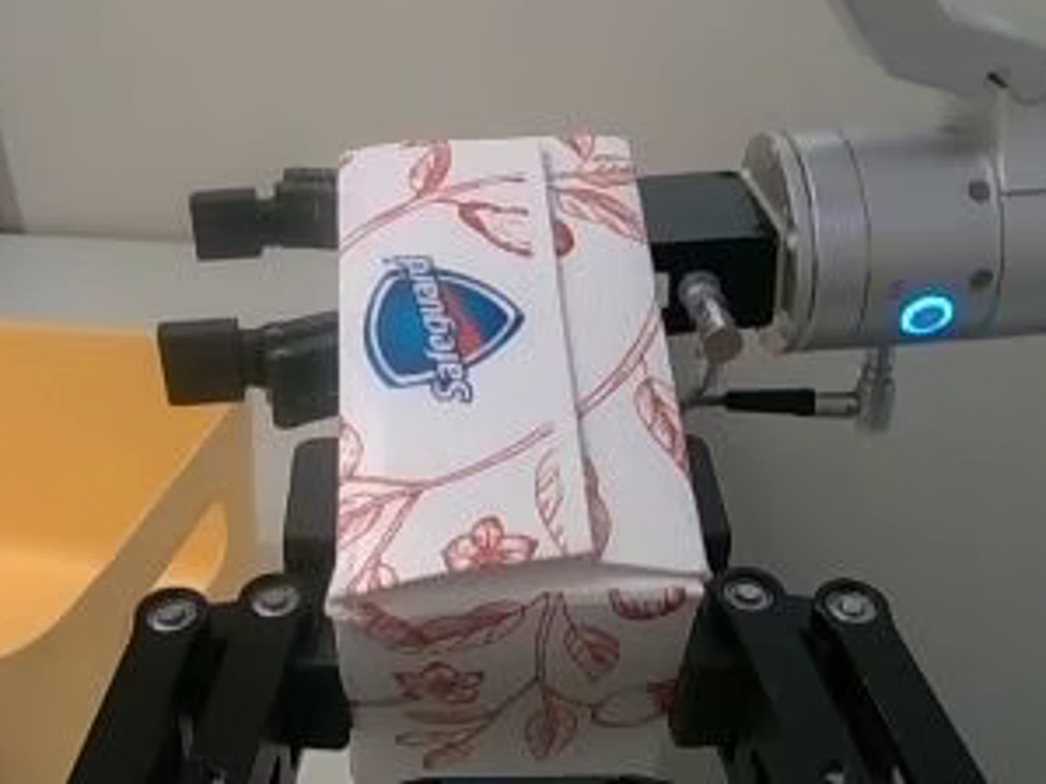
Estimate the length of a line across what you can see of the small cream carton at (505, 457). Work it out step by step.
True size ≈ 3.7 cm
Edges: (342, 464), (684, 450)
Size in the image = √((684 - 342)² + (464 - 450)²) = 342 px
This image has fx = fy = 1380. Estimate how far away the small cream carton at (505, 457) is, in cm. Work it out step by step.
Depth = focal length · true size / size in the image = 1380 · 3.7 / 342 = 14.9 cm
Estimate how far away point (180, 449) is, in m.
0.520
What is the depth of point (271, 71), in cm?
86.6
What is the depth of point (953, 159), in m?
0.336
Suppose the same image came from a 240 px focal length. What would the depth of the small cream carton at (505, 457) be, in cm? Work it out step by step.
Depth = focal length · true size / size in the image = 240 · 3.7 / 342 = 2.6 cm
